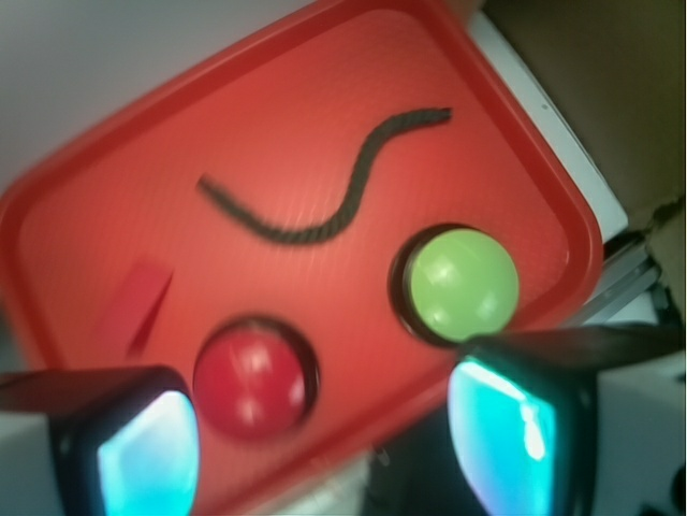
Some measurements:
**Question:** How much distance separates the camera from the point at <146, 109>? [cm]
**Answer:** 26.1 centimetres.

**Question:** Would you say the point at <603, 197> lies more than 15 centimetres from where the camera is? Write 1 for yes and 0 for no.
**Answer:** 1

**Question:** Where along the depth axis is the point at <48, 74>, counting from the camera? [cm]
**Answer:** 28.0 centimetres.

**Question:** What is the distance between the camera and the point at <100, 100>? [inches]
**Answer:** 10.8 inches.

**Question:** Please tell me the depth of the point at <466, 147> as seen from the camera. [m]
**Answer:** 0.268 metres.

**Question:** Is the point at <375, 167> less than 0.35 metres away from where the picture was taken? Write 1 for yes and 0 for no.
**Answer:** 1

